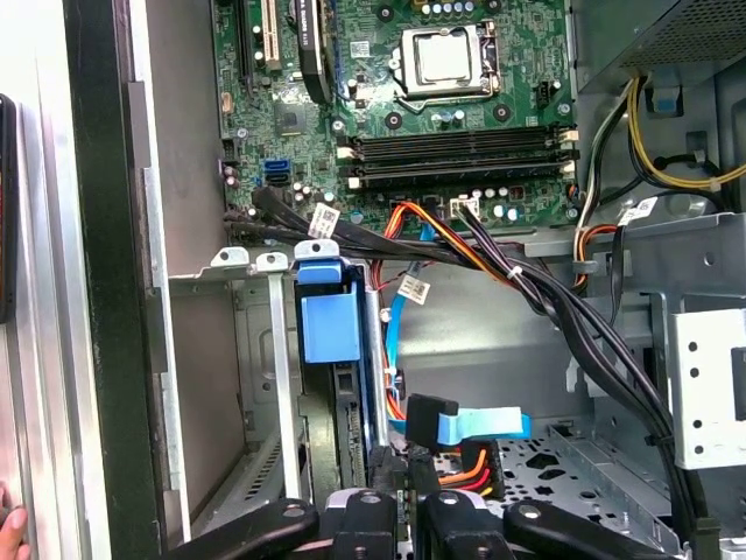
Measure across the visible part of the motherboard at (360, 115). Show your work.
Real size ~ 24.7 cm
Edge pixels: (220, 115), (572, 115)
Size in pixels = 572 - 220 = 352 px
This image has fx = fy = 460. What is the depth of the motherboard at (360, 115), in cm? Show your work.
Depth = focal length * real size / size in pixels = 460 * 24.7 / 352 = 32.3 cm
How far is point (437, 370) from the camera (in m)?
0.344
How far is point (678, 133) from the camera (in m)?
0.332
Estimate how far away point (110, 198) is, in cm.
16.4
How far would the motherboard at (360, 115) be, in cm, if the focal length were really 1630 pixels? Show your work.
Depth = focal length * real size / size in pixels = 1630 * 24.7 / 352 = 114.4 cm
